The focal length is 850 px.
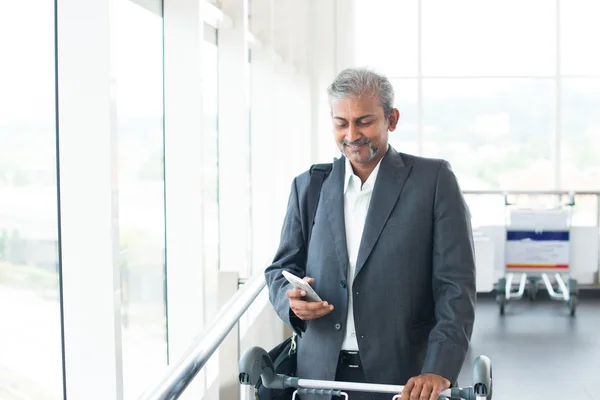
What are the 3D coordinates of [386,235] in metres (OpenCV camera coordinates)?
(0.23, 0.10, 2.28)

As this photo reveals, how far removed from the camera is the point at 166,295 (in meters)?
4.51

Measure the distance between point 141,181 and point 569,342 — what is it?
491 cm

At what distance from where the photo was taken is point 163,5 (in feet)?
13.9

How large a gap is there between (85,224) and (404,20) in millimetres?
9092

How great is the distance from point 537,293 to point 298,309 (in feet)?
26.7

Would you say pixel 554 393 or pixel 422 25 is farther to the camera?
pixel 422 25

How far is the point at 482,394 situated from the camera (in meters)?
2.03

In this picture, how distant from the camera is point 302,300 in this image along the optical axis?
2.24 m

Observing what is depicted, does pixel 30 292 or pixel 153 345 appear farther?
pixel 153 345

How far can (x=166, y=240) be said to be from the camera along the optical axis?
438cm

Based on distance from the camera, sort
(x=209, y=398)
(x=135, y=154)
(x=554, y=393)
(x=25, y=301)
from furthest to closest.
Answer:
(x=554, y=393), (x=209, y=398), (x=135, y=154), (x=25, y=301)

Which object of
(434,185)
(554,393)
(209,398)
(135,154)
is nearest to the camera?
(434,185)

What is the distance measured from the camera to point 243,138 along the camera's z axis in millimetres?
5434

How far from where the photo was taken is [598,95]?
11.0 m

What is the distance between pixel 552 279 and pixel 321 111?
129 inches

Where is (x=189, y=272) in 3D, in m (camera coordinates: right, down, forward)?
(-0.57, 0.37, 4.37)

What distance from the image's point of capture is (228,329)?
2.50 metres

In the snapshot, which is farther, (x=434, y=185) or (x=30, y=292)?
(x=30, y=292)

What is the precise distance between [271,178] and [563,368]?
2.81m

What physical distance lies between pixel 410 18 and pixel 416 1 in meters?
0.24

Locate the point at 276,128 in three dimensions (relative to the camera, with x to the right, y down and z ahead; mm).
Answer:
(-216, -656, 7766)

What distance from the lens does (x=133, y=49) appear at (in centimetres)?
400
